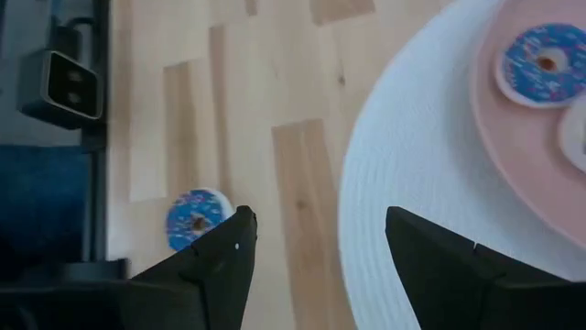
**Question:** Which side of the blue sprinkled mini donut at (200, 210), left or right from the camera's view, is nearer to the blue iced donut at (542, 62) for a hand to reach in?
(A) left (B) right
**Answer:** (B) right

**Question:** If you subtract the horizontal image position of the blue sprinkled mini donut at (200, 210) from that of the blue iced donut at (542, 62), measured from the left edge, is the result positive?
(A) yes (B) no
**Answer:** (A) yes

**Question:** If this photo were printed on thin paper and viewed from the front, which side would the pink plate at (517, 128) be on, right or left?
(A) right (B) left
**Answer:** (A) right

